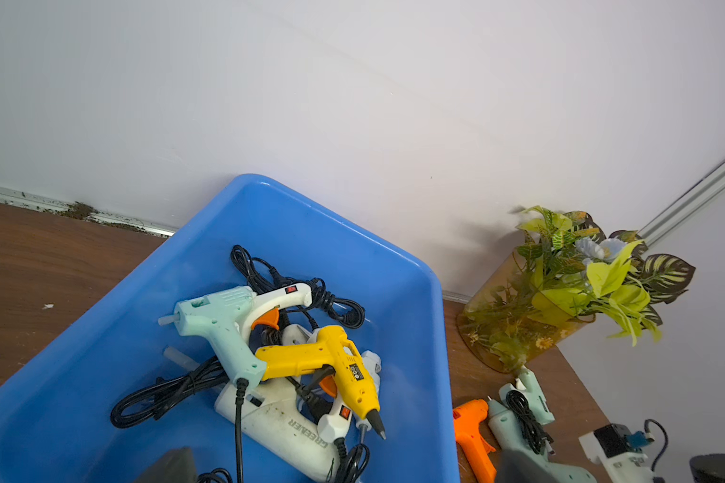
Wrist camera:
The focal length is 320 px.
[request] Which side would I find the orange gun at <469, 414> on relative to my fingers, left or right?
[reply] Right
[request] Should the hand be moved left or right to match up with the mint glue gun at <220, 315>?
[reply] Left
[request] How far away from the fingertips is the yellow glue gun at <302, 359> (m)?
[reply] 0.241 m
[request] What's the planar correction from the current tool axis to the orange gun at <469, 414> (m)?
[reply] Right by 0.185 m and down by 0.280 m
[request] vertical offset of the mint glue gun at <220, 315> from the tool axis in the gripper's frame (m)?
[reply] Down by 0.097 m
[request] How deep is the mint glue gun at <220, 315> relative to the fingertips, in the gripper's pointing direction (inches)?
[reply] 8.5 in
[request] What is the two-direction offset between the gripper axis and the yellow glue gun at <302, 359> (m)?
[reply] Left by 0.038 m and down by 0.135 m
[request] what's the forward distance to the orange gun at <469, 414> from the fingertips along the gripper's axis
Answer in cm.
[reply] 25.7 cm
